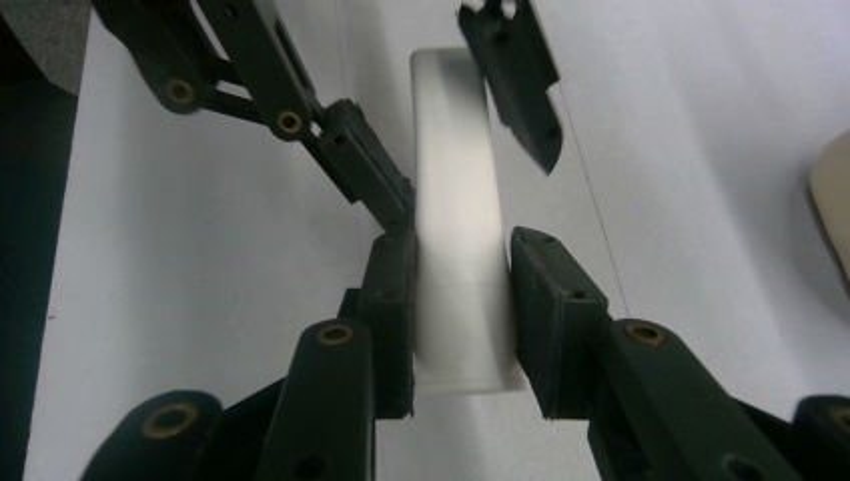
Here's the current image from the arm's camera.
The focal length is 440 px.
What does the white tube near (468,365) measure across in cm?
1.6 centimetres
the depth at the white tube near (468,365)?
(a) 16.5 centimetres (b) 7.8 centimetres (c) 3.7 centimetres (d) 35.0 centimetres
(b)
